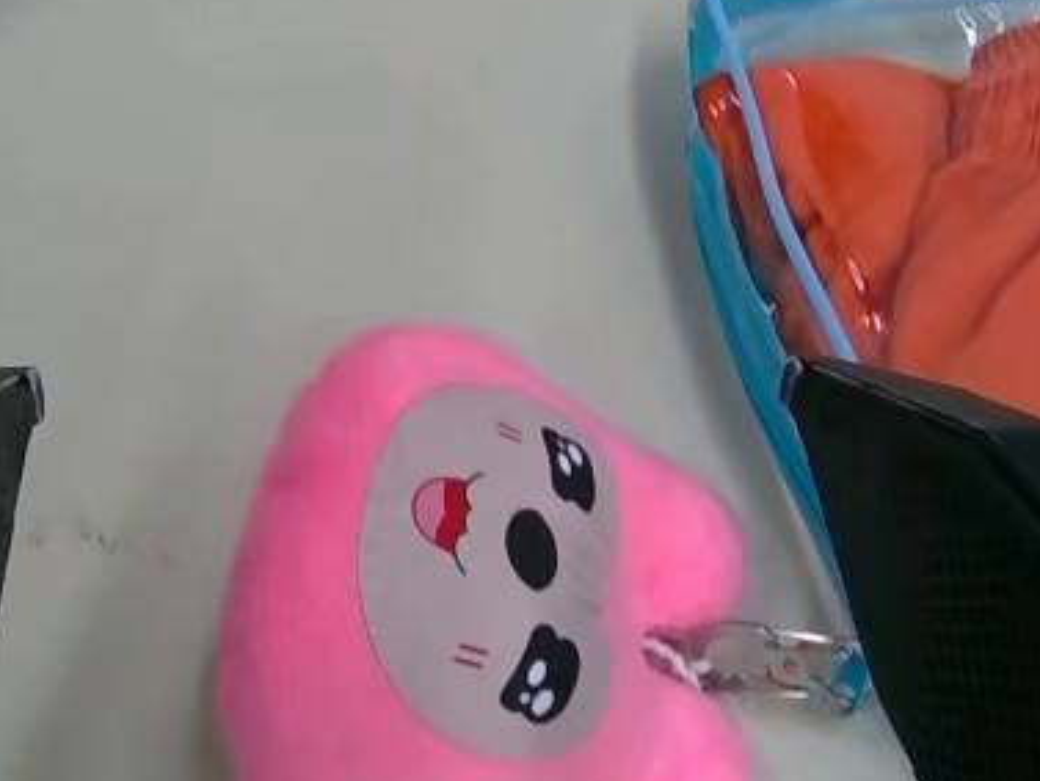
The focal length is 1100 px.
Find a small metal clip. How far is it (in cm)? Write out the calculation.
Position in the image: (735, 658)
Endpoints: (750, 694), (760, 626)
Apparent size = sqrt((760 - 750)**2 + (694 - 626)**2) = 69 px
True size ~ 1.3 cm
Distance from the camera = focal length * true size / apparent size = 1100 * 1.3 / 69 = 20.7 cm
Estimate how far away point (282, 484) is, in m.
0.178
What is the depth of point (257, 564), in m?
0.168
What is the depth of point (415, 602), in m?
0.163
